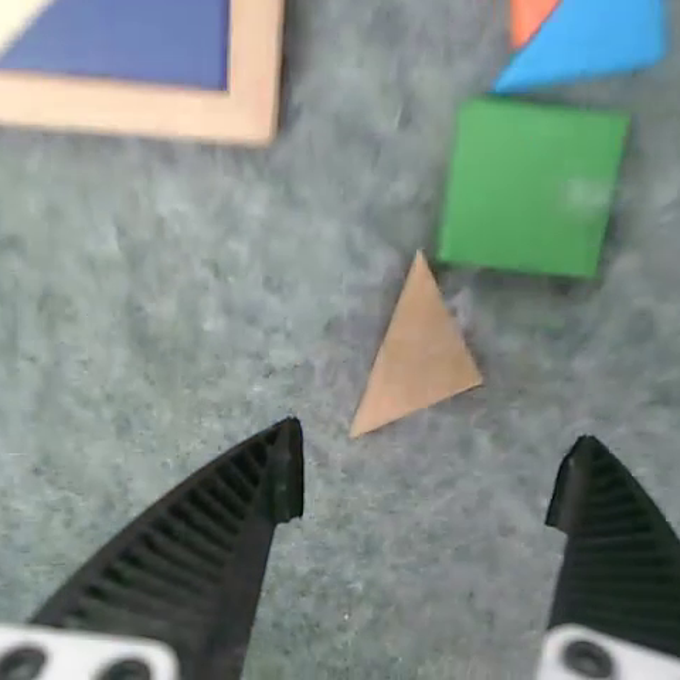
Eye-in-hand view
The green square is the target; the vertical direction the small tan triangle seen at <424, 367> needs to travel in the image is up.
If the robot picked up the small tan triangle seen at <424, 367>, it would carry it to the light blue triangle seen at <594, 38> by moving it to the right in the frame.
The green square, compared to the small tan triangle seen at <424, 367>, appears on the right side in the image.
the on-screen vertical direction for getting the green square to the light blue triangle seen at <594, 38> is up
